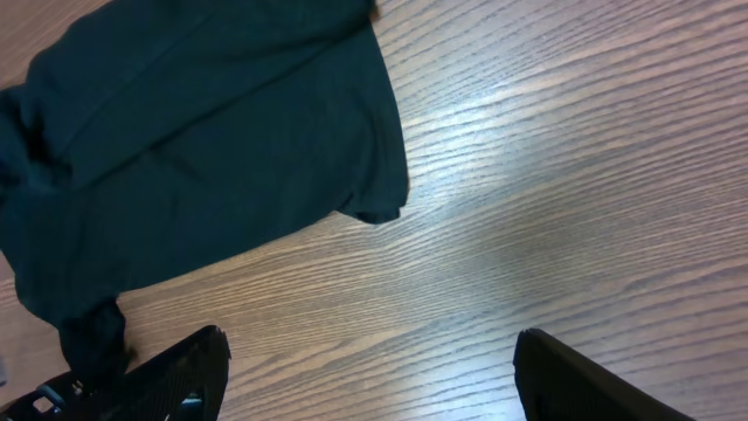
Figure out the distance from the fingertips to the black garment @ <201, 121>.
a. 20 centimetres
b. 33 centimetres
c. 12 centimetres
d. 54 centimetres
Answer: b.
